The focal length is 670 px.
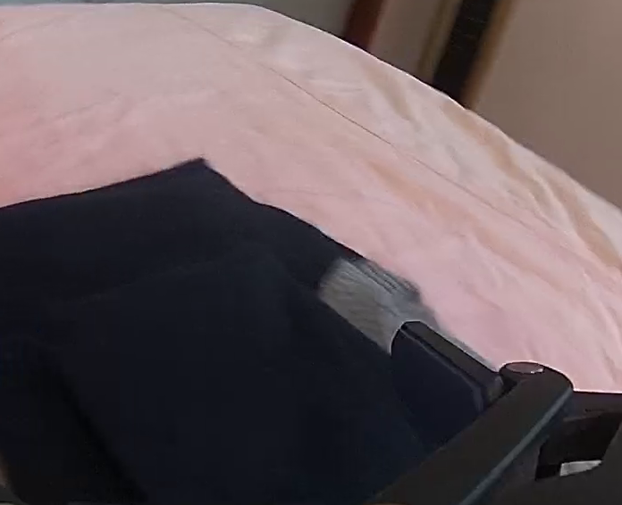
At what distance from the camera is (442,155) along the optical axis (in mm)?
511

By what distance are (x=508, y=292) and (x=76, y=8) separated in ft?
1.364

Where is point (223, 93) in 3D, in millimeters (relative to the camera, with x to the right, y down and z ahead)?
(-62, -116, 474)

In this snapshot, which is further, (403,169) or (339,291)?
(403,169)

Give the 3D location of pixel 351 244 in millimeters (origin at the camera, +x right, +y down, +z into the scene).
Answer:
(22, -4, 366)

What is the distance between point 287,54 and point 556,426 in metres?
0.539

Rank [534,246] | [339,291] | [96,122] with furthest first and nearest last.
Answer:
1. [534,246]
2. [96,122]
3. [339,291]

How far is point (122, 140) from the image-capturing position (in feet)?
1.221

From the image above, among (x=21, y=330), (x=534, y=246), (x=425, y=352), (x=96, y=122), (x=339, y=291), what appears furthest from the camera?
(x=534, y=246)

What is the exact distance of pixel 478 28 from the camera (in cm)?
110.3

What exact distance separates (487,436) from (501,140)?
0.527 metres

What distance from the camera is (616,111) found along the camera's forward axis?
1.196 m

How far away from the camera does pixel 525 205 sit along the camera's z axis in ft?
1.594

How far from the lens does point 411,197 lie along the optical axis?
17.04 inches

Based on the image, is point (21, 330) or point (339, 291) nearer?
point (21, 330)

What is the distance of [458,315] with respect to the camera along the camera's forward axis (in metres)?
0.345

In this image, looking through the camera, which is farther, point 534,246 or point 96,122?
point 534,246

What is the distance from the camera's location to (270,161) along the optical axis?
41.2 centimetres

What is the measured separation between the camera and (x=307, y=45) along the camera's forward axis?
0.622 metres

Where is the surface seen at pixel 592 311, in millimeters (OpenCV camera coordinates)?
(176, 40, 392)

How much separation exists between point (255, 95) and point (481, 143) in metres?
0.205

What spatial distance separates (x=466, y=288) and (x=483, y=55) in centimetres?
87.7

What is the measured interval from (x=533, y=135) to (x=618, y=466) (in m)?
1.341
